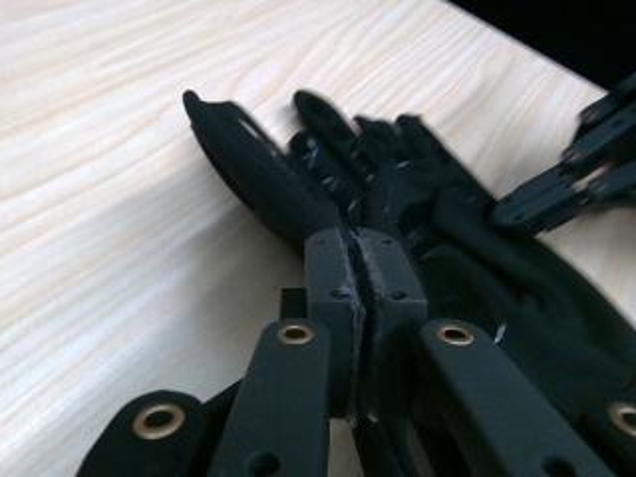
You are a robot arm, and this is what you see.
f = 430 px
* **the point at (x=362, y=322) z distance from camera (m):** 0.086
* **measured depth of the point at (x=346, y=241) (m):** 0.116
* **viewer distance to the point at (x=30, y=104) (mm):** 214
